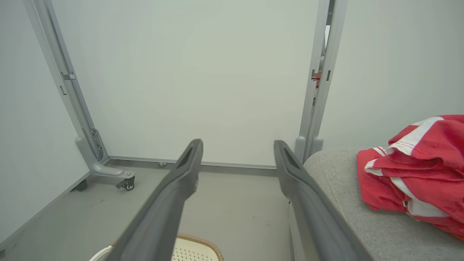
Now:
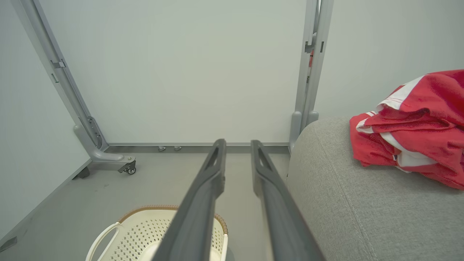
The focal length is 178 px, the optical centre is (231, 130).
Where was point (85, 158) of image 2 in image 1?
[84, 170]
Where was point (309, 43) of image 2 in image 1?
[315, 71]
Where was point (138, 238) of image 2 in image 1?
out of view
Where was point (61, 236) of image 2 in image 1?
[51, 252]
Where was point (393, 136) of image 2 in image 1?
[404, 182]
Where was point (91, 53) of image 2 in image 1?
[101, 68]
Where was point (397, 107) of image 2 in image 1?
[408, 153]
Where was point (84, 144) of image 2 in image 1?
[84, 156]
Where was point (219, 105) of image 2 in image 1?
[223, 125]
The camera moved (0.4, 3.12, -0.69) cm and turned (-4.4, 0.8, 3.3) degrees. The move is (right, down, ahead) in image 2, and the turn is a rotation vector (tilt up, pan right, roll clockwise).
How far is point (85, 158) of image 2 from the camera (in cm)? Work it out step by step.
Match in image 1: (84, 170)
Lens distortion: too large to triangulate
Depth ≈ 77.2 cm
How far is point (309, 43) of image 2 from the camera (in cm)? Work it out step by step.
Match in image 1: (315, 71)
Lens distortion: small
Corrected for the turn = (315, 71) rotated by (4.4, -0.8, -3.3) degrees = (310, 51)
Disparity in y = 51 - 43 = 8 px, too small to triangulate
Depth ≈ 61.1 cm
